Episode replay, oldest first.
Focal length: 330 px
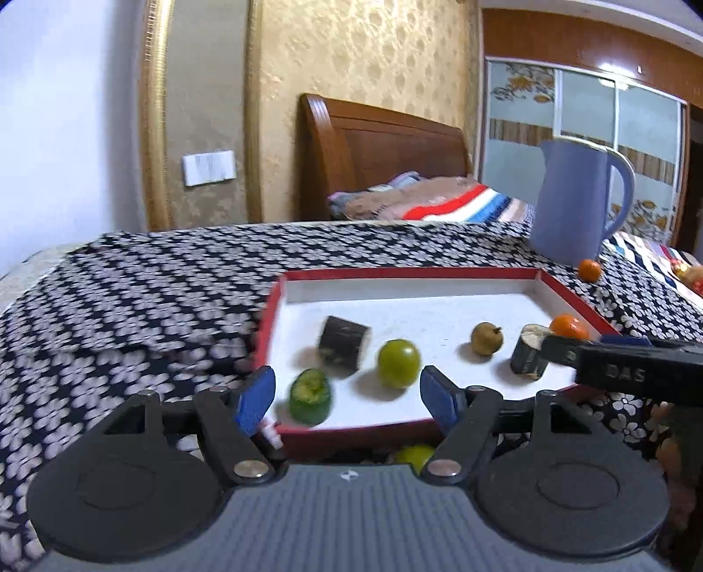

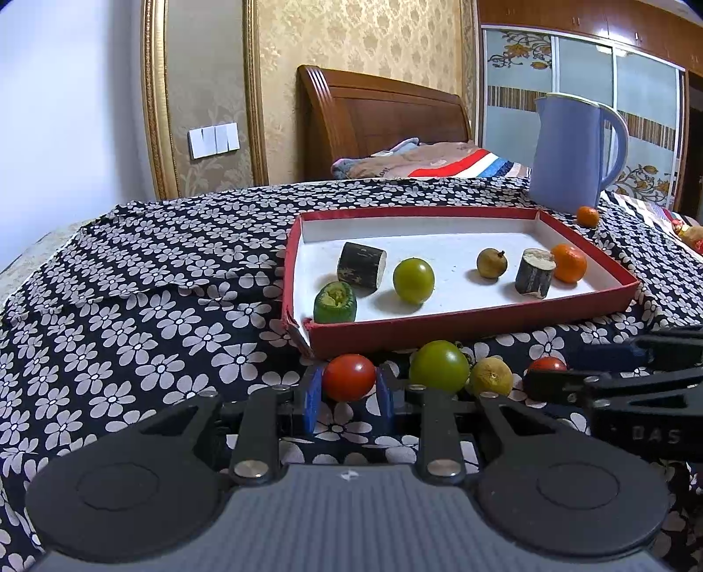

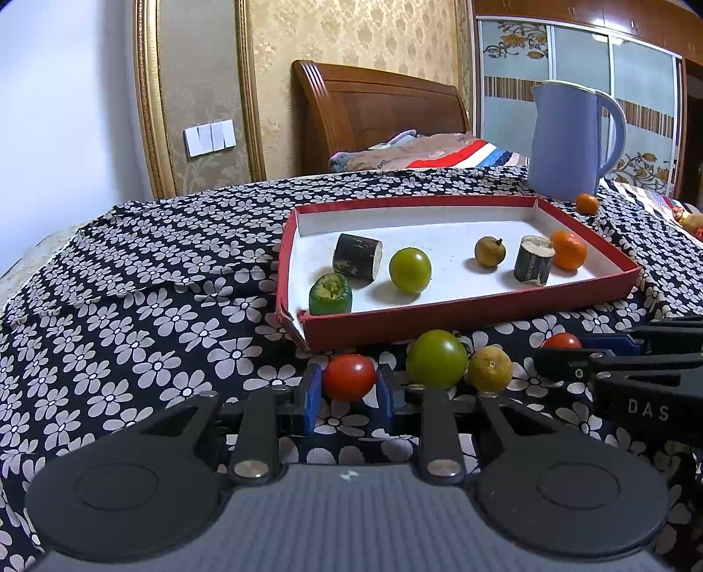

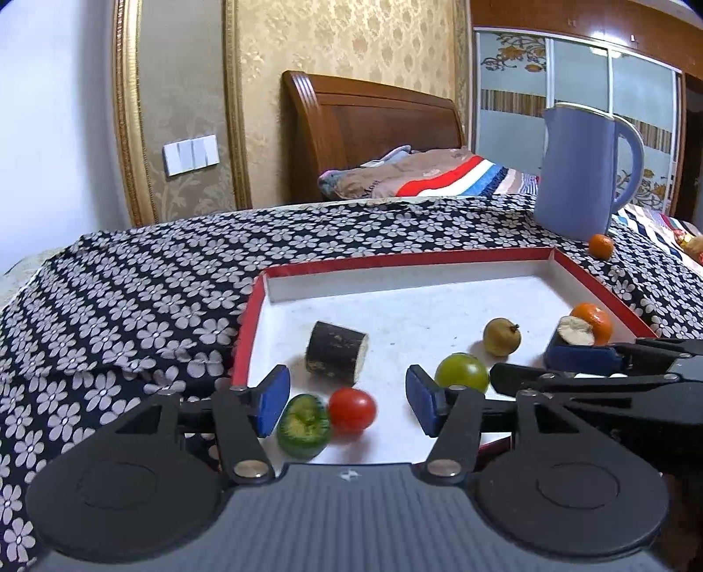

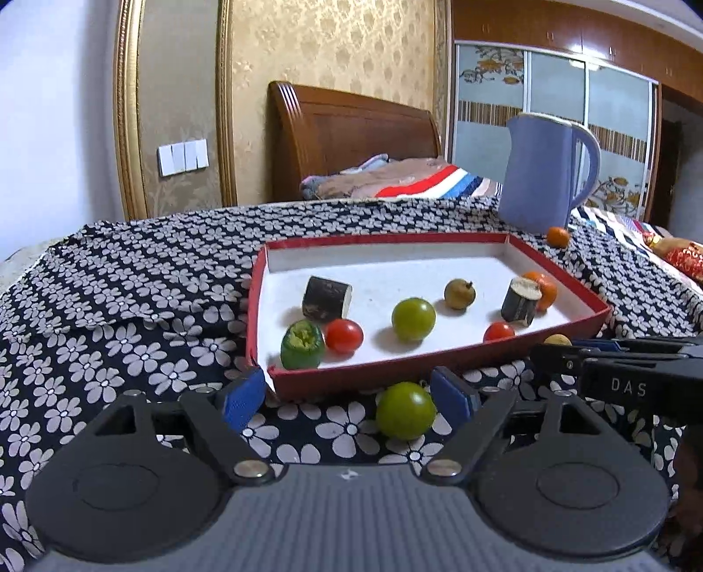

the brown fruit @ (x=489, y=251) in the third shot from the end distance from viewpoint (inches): 10.8
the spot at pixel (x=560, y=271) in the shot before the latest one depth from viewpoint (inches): 12.2
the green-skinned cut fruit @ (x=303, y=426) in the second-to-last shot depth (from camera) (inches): 6.1
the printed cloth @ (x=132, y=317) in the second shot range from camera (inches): 9.9
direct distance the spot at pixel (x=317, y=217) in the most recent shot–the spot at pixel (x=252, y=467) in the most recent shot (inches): 20.0
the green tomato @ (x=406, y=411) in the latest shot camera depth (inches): 6.7
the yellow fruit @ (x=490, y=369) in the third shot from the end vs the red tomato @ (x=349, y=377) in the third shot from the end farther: yellow fruit
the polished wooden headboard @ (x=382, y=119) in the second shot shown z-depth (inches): 57.0
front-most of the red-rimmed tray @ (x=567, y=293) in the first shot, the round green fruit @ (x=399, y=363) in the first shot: round green fruit
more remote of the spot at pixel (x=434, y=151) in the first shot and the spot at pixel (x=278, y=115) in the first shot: spot at pixel (x=434, y=151) in the first shot
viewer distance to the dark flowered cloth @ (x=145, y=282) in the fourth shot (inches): 13.6
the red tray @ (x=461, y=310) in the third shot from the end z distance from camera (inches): 7.7
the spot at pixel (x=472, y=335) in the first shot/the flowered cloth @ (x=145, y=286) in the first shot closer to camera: spot at pixel (x=472, y=335) in the first shot
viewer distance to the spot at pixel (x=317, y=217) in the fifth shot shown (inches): 21.3
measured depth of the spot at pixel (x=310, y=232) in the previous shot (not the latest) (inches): 17.8
